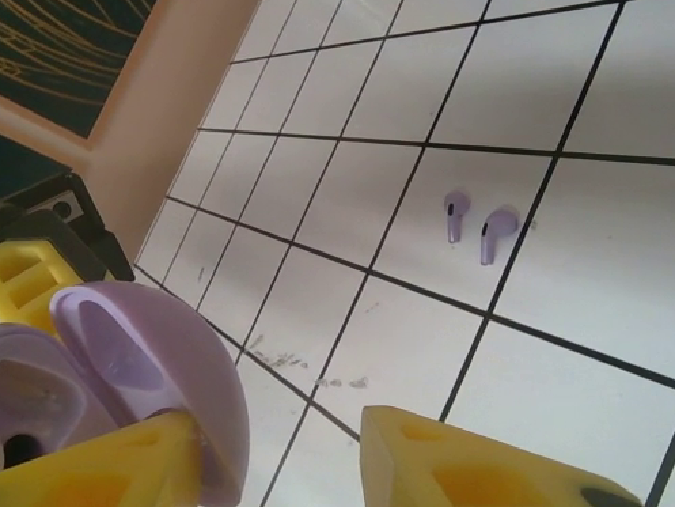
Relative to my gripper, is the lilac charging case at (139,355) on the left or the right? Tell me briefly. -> Left.
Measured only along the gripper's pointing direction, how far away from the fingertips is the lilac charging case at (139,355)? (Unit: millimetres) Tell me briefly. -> About 7 millimeters, forward only.
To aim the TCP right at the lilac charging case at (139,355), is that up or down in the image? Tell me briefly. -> It's up.
